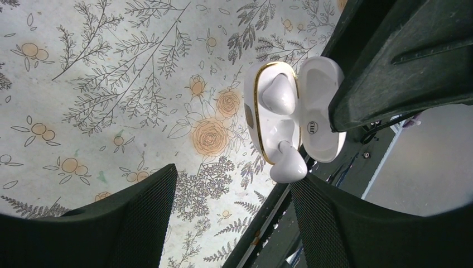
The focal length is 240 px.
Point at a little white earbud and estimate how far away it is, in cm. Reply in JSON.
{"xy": [278, 97], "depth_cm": 10.6}
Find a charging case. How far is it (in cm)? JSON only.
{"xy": [301, 128], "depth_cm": 12.7}
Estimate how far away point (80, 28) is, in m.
0.194
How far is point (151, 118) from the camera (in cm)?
22.8
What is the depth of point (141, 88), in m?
0.221
